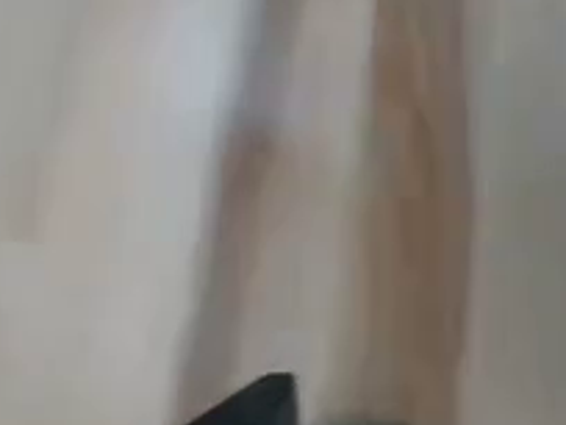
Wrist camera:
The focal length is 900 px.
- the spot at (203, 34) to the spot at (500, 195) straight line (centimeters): 11
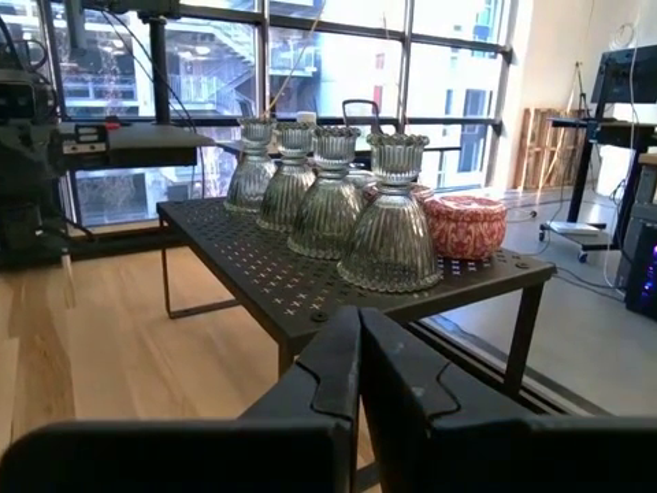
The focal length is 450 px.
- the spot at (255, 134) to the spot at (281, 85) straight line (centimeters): 326
